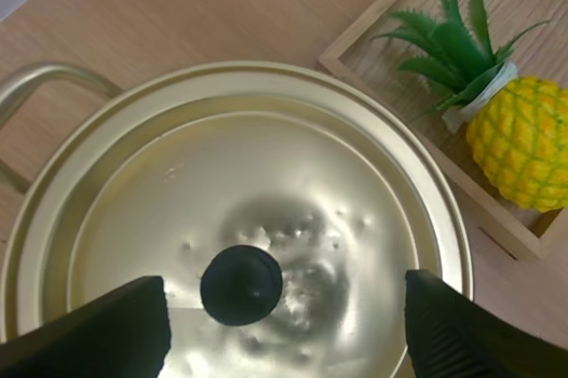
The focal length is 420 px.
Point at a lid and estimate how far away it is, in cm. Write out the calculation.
Position in the image: (339, 189)
Edges: (5, 260), (470, 260)
Span in pixels = 470 - 5 = 465 px
True span ~ 16.9 cm
Distance = focal length * true span / span in pixels = 420 * 16.9 / 465 = 15.3 cm
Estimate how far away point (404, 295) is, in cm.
16.5
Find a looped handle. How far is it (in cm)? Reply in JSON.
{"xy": [26, 92], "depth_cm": 13.9}
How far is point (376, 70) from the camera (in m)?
0.242
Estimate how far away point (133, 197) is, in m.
0.157
